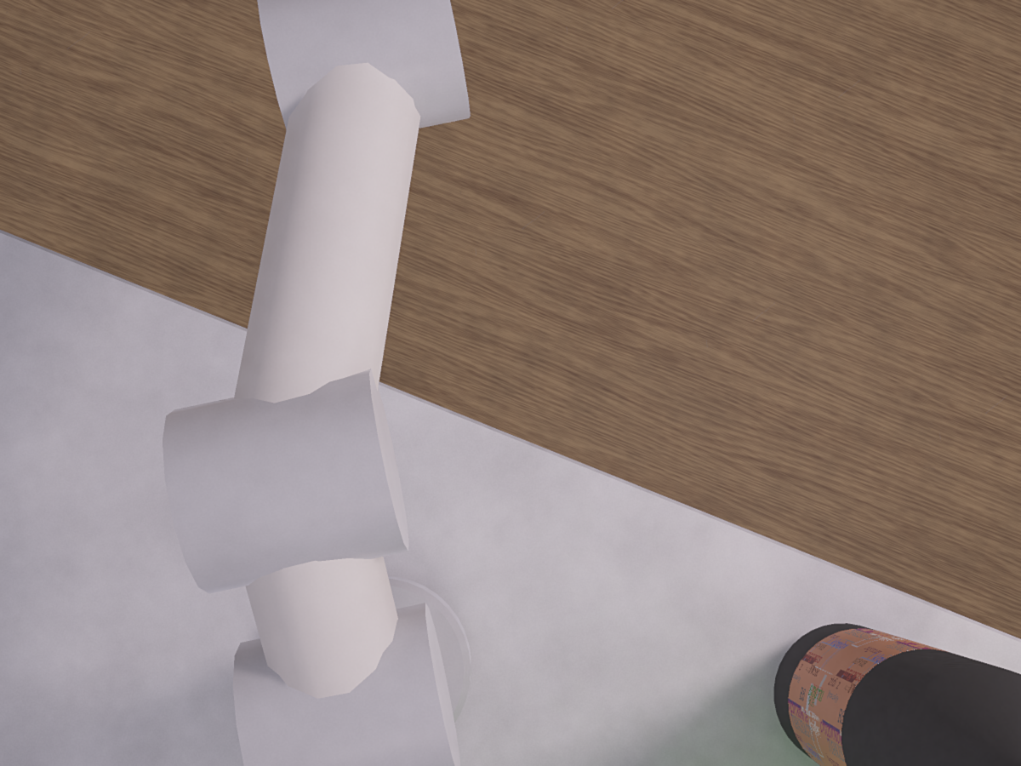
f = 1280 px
| 3D dist point [954, 212] to point [828, 684] | 1227 millimetres |
| point [426, 588] camera depth | 786 millimetres |
| point [828, 684] vs point [954, 212] closest | Point [828, 684] |
| point [456, 678] camera distance | 758 millimetres |
| point [844, 107] distance from viewpoint | 1772 millimetres |
| viewer distance to point [784, 525] | 1711 millimetres |
